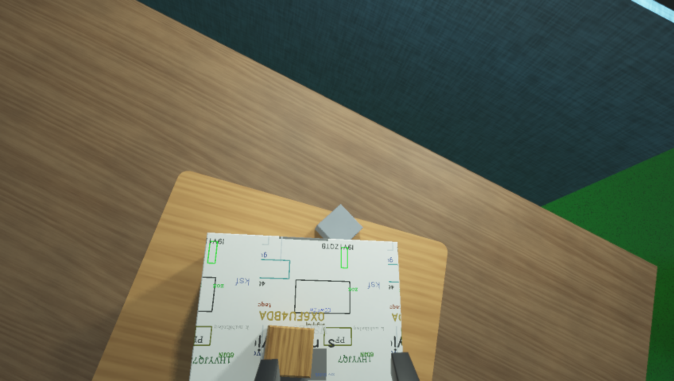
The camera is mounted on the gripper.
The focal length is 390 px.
The block at (x=338, y=225) is at a depth of four hundred sixty-one millimetres.
In the comparison between the box at (x=297, y=295) and the cube at (x=290, y=349), the closer to the camera is the cube.
From where the picture was taken, the point at (x=350, y=91) is about eight hundred seventy-four millimetres away.
The z-distance from the camera to the point at (x=661, y=143) is six hundred forty-five millimetres.
Measured from the camera, the point at (x=96, y=150) is four hundred fifty-six millimetres away.
By my estimate, the point at (x=164, y=101) is four hundred ninety-three millimetres from the camera.
The distance from the camera to the point at (x=575, y=231) is five hundred forty-six millimetres.
